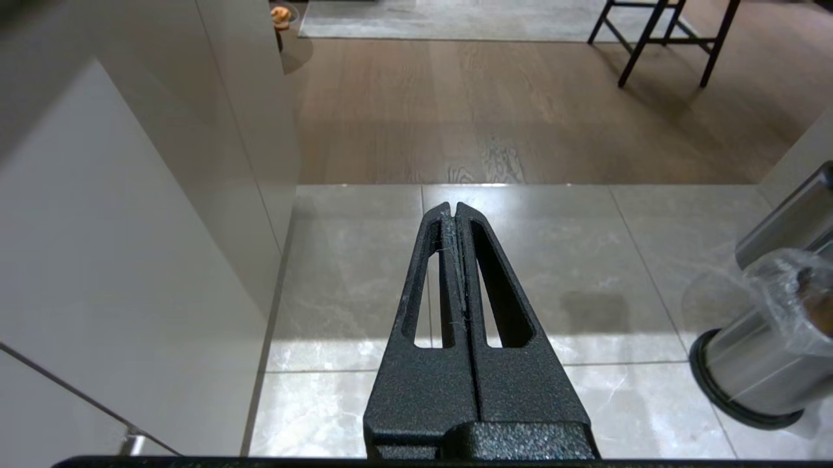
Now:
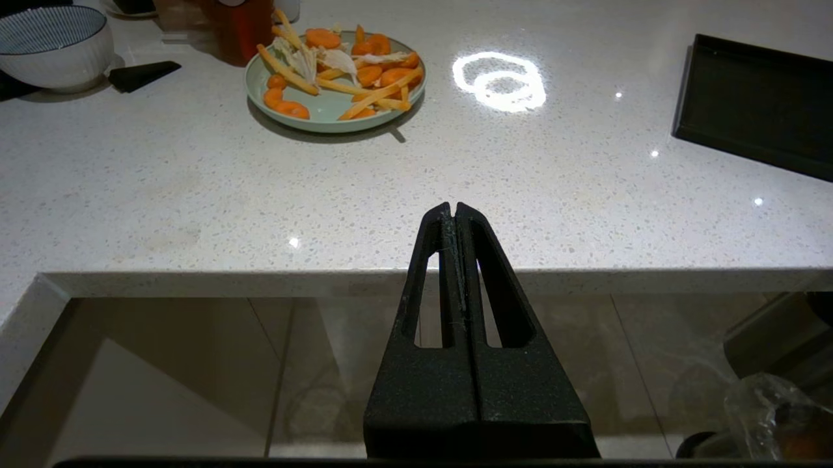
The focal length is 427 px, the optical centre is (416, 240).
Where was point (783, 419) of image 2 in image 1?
[805, 283]
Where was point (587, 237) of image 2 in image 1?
out of view
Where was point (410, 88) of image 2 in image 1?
out of view
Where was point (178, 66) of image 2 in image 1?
out of view
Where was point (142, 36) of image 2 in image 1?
out of view
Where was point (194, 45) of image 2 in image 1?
out of view
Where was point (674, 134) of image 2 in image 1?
out of view
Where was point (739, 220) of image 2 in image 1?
out of view
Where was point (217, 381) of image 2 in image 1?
[215, 215]
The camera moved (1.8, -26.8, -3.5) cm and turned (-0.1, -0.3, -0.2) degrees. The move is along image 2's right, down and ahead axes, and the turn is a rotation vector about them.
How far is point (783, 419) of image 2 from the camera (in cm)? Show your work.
In image 1: (805, 283)
Lens distortion: small
With the camera's turn undone = (805, 283) rotated by (0.1, 0.3, 0.2) degrees = (809, 284)
Parallax in y = 284 - 419 = -135 px
Pixels from centre = 284 - 240 = 44 px
Depth = (focal length * move down - pixels from centre * move ahead) / parallax = (427 * (-26.8) - 44 * (-3.5)) / (-135) = (-11443.6 - (-154)) / (-135) = -11289.6 / (-135) = 83.6 cm
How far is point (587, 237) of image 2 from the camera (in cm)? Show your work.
In image 1: out of view, so can't triangulate
Estimated depth ~ 35.5 cm
